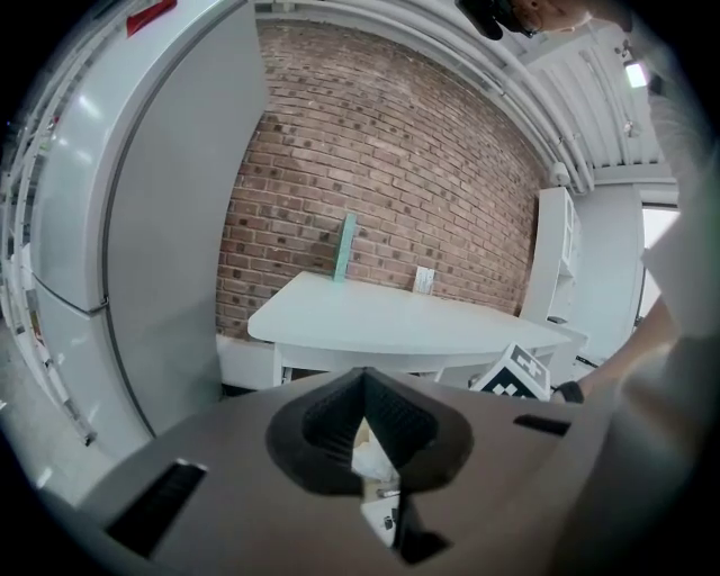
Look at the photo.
Tell me the distance from the camera to the red-brick wall at column 395, row 169. Measure in inches. Number only.
28.4
